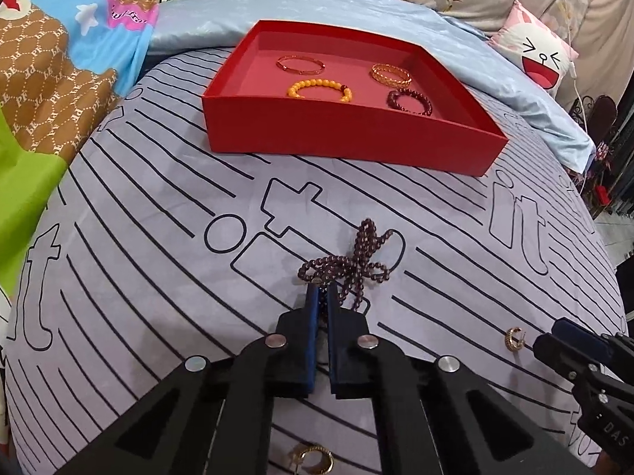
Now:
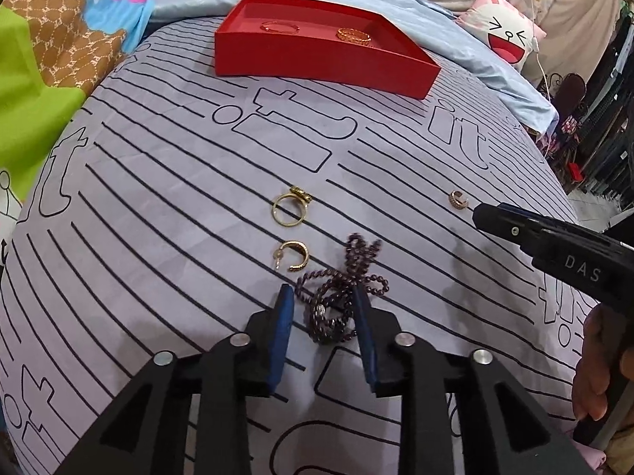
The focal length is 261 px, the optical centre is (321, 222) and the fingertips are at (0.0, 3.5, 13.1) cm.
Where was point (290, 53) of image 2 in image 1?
[311, 122]
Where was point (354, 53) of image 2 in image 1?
[402, 125]
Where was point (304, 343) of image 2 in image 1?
out of view
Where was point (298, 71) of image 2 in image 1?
[324, 147]
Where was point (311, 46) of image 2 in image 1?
[340, 114]
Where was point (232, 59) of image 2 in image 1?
[231, 132]
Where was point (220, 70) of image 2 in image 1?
[215, 147]
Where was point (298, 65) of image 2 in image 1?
[322, 139]
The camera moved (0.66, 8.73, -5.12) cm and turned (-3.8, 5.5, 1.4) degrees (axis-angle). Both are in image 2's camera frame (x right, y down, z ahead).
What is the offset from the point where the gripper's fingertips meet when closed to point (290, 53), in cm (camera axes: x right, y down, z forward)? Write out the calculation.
Match in image 1: (311, 122)
Lens distortion: too large to triangulate
Estimated depth ~ 21.0 cm
Right of the camera ~ -3.0 cm
Down from the camera ~ -16.2 cm
Offset = (right, down, depth) - fingertips = (-3.0, -16.2, 21.0) - (0.0, 3.5, 13.1) = (-3.0, -19.7, 7.9) cm
Between the fingers? no
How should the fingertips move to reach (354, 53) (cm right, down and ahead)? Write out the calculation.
Match in image 1: (402, 125)
Lens distortion: too large to triangulate
Estimated depth ~ 21.7 cm
Right of the camera ~ 3.3 cm
Down from the camera ~ -16.6 cm
Offset = (right, down, depth) - fingertips = (3.3, -16.6, 21.7) - (0.0, 3.5, 13.1) = (3.3, -20.1, 8.6) cm
Between the fingers? no
